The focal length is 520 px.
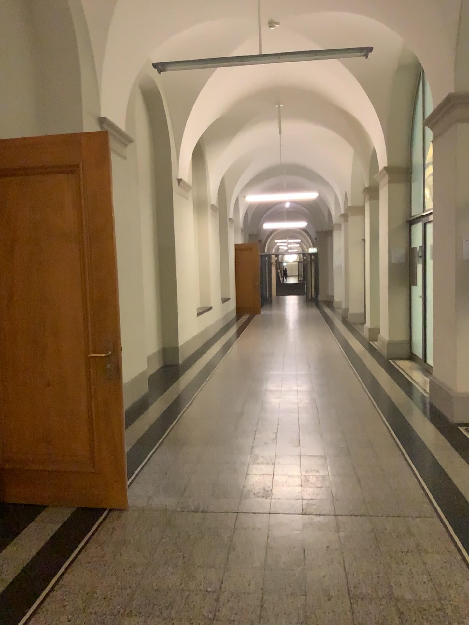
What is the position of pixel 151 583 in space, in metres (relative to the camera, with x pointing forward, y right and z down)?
(2.53, -0.41, 1.32)

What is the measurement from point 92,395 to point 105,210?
1161 millimetres

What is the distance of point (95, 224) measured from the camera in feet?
10.5

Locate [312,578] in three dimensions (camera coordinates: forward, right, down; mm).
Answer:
(2539, 375, 1302)

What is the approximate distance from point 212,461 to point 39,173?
96.0 inches

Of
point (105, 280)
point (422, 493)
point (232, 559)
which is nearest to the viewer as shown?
point (232, 559)

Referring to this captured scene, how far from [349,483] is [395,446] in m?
0.84

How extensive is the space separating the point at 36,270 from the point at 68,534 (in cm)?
160

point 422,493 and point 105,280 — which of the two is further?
point 422,493

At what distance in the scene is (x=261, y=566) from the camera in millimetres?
2652

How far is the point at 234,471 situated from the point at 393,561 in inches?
58.2

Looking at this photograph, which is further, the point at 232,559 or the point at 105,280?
the point at 105,280

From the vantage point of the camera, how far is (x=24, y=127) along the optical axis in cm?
453

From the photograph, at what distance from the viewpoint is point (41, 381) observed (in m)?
3.38

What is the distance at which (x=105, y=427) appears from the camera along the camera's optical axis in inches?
129

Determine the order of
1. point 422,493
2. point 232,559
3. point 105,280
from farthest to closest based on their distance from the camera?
point 422,493 > point 105,280 > point 232,559

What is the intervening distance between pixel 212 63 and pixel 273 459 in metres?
3.01

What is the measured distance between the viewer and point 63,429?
11.1 ft

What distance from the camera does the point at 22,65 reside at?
4.50 metres

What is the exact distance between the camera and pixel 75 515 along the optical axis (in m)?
3.24

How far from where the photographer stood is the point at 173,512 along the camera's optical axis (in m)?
3.25

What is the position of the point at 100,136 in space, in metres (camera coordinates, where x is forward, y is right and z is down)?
(3.18, -0.82, -1.06)
